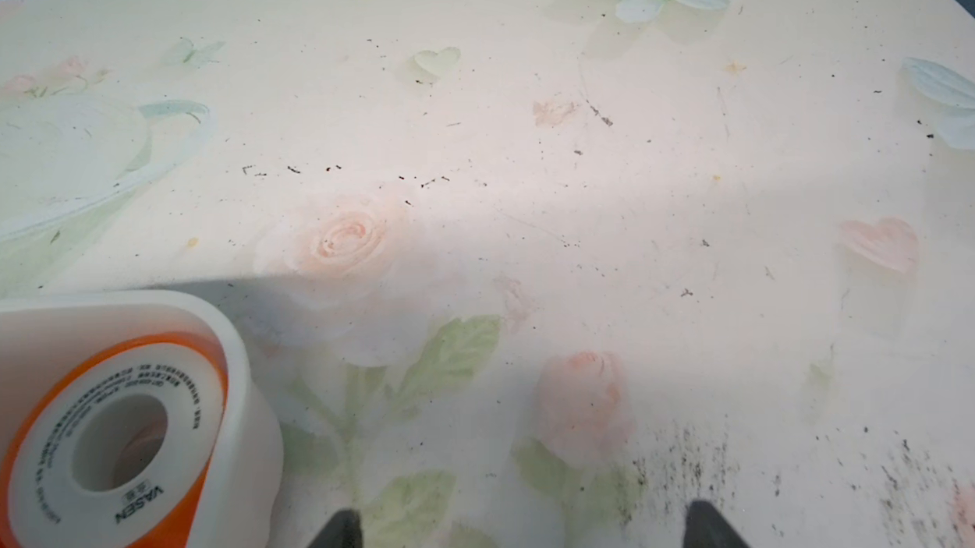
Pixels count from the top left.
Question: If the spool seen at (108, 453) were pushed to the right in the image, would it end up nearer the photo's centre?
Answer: yes

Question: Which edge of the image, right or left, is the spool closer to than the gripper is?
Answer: left

